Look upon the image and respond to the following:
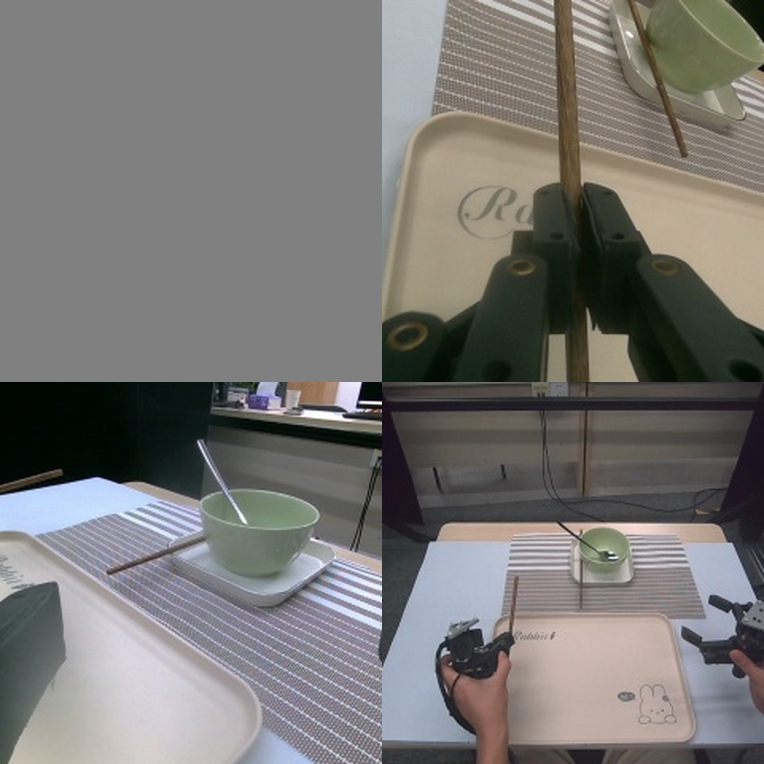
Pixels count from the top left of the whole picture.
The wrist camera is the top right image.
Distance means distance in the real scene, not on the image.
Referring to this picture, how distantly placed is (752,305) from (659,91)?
0.579 ft

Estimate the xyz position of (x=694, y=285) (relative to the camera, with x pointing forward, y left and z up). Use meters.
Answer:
(0.067, -0.022, -0.018)

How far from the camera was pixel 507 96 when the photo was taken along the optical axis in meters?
0.229

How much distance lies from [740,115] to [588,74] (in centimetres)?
17.6

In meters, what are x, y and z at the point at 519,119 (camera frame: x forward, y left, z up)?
(0.223, 0.035, 0.046)

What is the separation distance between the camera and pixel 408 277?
0.441ft

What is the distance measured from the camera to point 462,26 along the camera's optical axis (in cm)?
24.4

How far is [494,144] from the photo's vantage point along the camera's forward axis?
19.5cm

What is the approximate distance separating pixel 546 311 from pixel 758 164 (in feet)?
1.203

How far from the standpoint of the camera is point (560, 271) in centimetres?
7.6

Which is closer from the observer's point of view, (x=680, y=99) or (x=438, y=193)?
(x=438, y=193)

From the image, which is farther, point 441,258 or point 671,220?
point 671,220

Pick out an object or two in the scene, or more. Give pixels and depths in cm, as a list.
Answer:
- thin wooden chopstick (567,104): 11.2 cm

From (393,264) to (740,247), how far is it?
242 millimetres

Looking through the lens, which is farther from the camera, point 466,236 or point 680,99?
point 680,99

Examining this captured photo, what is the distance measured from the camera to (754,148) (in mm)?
388

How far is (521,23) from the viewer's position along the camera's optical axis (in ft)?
0.938

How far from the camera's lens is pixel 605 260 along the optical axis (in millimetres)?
77
